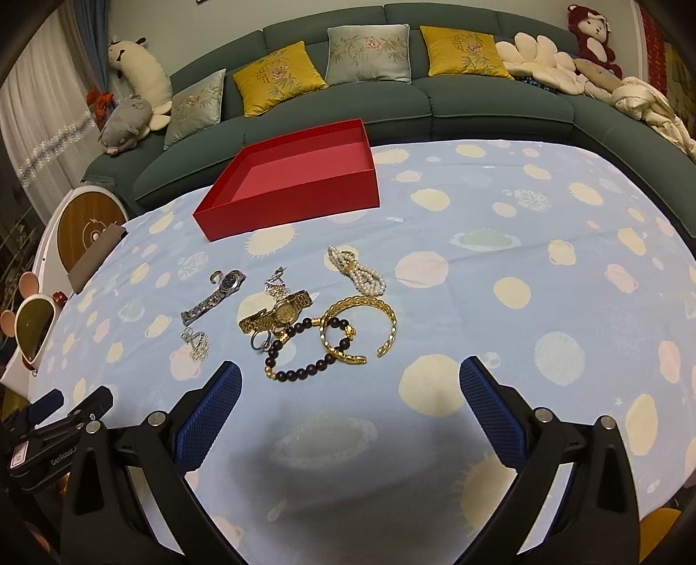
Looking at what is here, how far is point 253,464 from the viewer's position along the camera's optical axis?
0.483 feet

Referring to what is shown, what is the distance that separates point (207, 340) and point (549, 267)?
0.335m

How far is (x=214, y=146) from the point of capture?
35.26 inches

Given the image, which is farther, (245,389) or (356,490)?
(245,389)

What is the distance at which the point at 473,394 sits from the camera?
94 mm

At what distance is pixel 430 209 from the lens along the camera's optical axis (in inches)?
11.30

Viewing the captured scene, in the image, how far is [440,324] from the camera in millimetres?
194

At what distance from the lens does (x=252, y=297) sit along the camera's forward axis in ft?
0.828

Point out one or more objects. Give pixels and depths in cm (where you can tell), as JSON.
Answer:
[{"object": "gold watch", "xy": [278, 313], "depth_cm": 21.6}, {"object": "empty red box", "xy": [299, 182]}, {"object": "dark bead bracelet", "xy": [304, 352]}, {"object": "green sofa", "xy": [391, 99], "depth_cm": 78.9}, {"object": "pearl strand", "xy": [359, 271]}, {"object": "silver watch", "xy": [215, 297], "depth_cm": 26.3}]

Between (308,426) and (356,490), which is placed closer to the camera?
(356,490)

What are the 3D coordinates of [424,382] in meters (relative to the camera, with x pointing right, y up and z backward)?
(0.052, -0.068, -0.168)

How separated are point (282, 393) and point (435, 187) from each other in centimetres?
29.0

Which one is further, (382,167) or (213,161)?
(213,161)

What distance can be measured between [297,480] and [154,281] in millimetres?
333

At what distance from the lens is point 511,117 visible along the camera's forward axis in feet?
2.386

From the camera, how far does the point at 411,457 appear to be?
0.136 m

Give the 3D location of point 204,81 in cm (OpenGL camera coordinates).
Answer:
(-81.2, 113.3, -102.2)

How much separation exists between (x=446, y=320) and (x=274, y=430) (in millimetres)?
151
